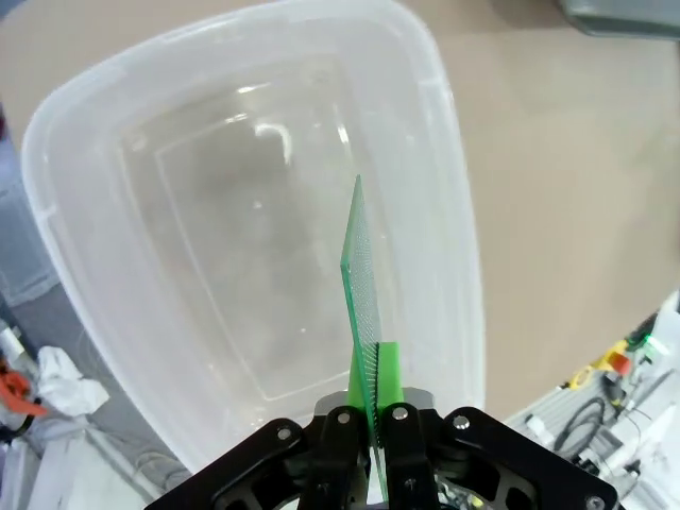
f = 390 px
Question: Let me know whether the point at (491, 159) is farther from the camera than 0.2 m.
Answer: Yes

Question: Any idea how far the point at (58, 81) is from the point at (491, 159)?
Answer: Approximately 0.353 m

Question: What's the z-distance of the point at (151, 278) from the camera?
Answer: Approximately 0.268 m

Question: Give me the range from the camera to the point at (115, 445).
Answer: Approximately 1.245 m

Question: Going by depth from the camera, is the point at (58, 81) the nearer one relative to the point at (194, 367)?
Answer: Yes

Question: In terms of depth, which comes first from the camera: the point at (206, 56) or the point at (71, 337)?
Answer: The point at (206, 56)

